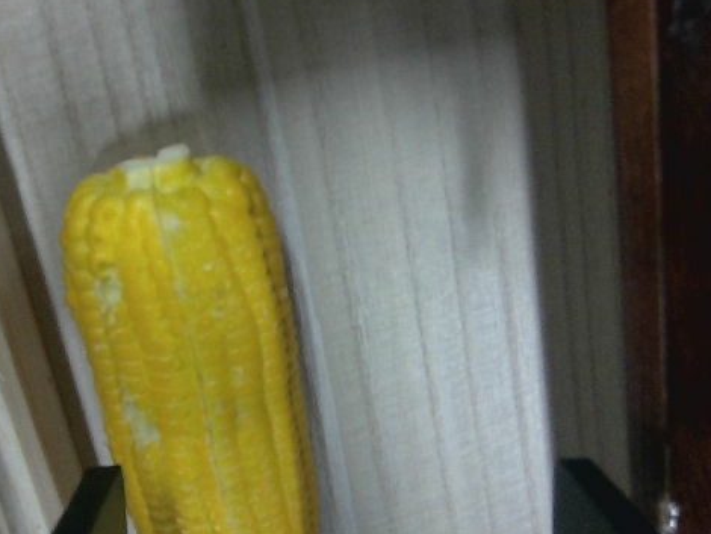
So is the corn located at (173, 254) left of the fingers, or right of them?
Left

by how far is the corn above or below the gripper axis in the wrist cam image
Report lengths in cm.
Up by 5.2 cm

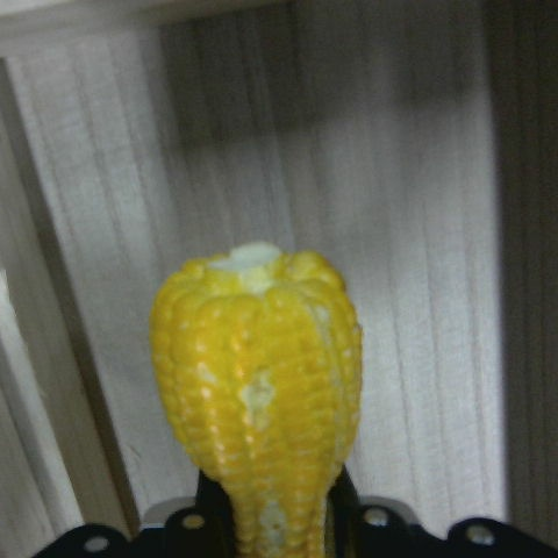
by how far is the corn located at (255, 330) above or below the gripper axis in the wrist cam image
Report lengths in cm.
Up by 5.2 cm

